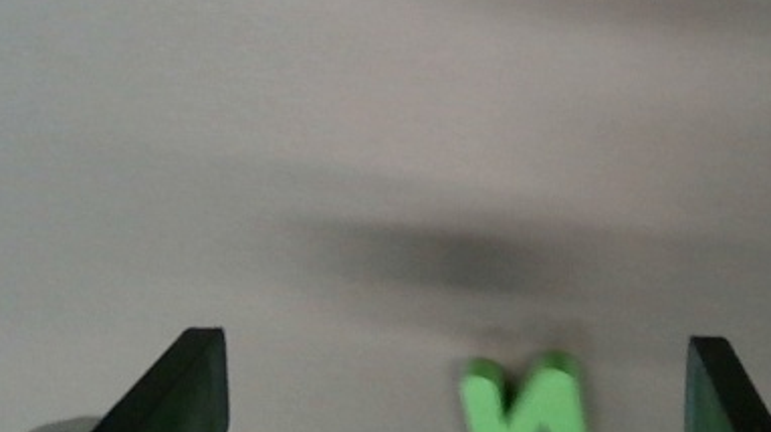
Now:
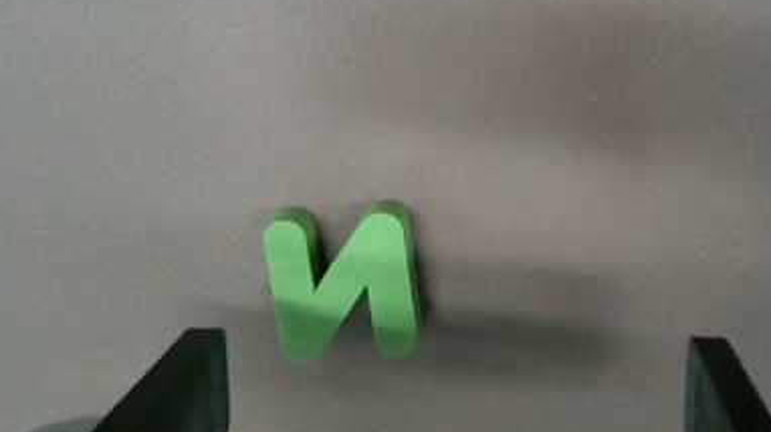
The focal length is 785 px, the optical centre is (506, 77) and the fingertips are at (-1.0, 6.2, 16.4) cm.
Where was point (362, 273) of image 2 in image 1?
[543, 417]
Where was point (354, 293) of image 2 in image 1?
out of view
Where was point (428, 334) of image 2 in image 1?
out of view
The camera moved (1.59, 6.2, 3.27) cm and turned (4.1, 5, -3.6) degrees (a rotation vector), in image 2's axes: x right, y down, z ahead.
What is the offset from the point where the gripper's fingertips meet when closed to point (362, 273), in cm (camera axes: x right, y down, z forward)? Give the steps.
In image 1: (543, 417)
Lens distortion: small
With the camera's turn undone = (543, 417) rotated by (-4.1, -5, 3.6) degrees = (451, 486)
Shift in y = 486 - 273 = 213 px
Pixels from centre = 486 - 77 = 409 px
Depth = (focal length * move down - pixels from centre * move ahead) / shift = (785 * 6.2 - 409 * 3.27) / 213 = (4867 - 1337.43) / 213 = 3529.57 / 213 = 16.6 cm
Right of the camera = (x - centre x) * depth / focal length = (362 - 506) * 16.6 / 785 = -3.0 cm
Down from the camera = (y - centre y) * depth / focal length = (273 - 77) * 16.6 / 785 = 4.1 cm
From the fingertips = (right, down, depth) - fingertips = (-3.0, 4.1, 16.6) - (-1.0, 6.2, 16.4) = (-2.0, -2.1, 0.2) cm
Would the fingertips close on that exact spot? no
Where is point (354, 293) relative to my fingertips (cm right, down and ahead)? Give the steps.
In image 1: out of view, so can't triangulate
Depth ~ 16.4 cm
Right of the camera = (x - centre x) * depth / focal length = (354 - 506) * 16.4 / 785 = -3.2 cm
Down from the camera = (y - centre y) * depth / focal length = (293 - 77) * 16.4 / 785 = 4.5 cm
From the fingertips = (right, down, depth) - fingertips = (-3.2, 4.5, 16.4) - (-1.0, 6.2, 16.4) = (-2.2, -1.7, 0.0) cm
Would the fingertips close on that exact spot? maybe
